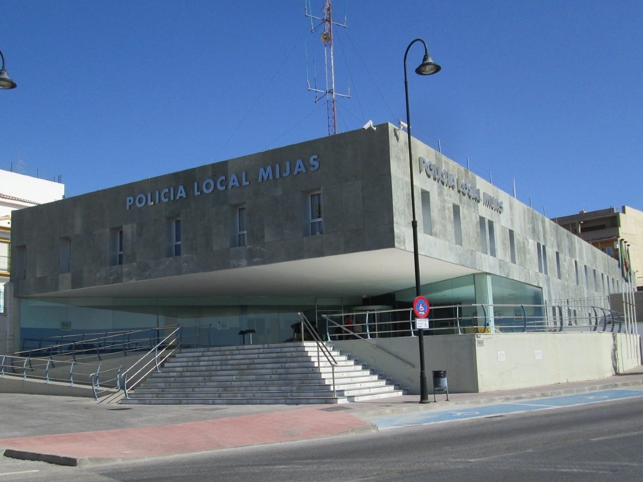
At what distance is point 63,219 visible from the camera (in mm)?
32496

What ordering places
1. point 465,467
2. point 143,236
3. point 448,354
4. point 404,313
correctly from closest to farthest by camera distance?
point 465,467 → point 448,354 → point 143,236 → point 404,313

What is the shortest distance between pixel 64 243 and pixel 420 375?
19.0 metres

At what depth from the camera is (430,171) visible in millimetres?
26283

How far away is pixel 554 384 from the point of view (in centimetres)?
2656

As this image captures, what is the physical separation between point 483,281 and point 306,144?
10.5 m

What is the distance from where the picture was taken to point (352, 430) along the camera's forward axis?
1563 centimetres

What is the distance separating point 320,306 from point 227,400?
48.7 ft

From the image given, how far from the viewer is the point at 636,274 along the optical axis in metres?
78.3

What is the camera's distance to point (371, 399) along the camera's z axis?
2167cm

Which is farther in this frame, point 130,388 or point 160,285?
point 160,285

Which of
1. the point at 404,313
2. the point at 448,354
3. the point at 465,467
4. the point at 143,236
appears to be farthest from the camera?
the point at 404,313

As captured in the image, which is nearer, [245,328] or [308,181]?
[308,181]

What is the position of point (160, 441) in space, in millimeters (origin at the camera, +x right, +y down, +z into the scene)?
(-3407, 4241, 14716)

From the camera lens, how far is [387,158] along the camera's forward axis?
23.7m

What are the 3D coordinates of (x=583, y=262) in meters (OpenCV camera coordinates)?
(17.79, 1.45, 48.44)

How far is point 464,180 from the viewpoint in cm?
2926

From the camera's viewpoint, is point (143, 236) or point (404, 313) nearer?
point (143, 236)

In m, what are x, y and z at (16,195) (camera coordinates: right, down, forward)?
(-25.77, -3.82, 58.43)

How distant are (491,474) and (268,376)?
1440cm

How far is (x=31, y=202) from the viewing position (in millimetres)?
58230

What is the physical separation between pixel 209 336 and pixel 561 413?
1859 centimetres

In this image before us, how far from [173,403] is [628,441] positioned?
48.9ft
